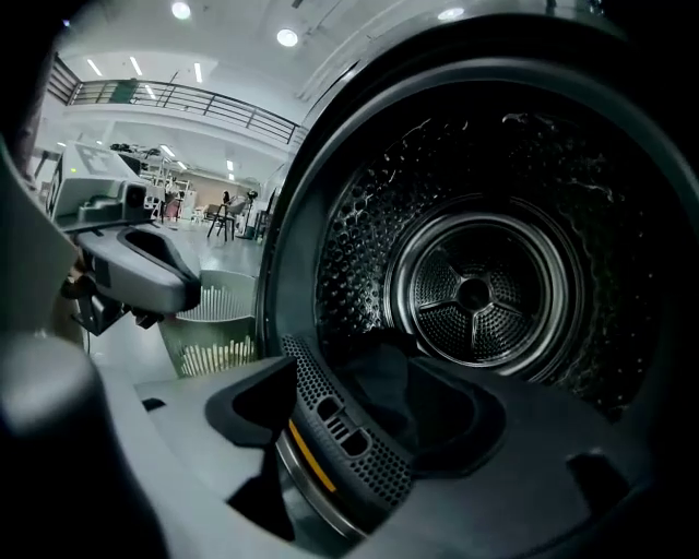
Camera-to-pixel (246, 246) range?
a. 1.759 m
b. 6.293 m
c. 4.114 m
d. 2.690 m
d.
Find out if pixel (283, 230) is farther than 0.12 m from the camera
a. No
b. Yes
b.
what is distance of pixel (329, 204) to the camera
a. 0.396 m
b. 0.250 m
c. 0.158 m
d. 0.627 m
b.
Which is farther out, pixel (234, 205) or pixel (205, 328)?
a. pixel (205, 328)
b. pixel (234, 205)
b.
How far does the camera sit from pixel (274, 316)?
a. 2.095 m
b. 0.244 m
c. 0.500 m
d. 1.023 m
b.
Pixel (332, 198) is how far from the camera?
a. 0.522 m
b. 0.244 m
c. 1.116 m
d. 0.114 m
b.
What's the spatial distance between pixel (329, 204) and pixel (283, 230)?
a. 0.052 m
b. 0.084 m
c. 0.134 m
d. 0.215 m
b.
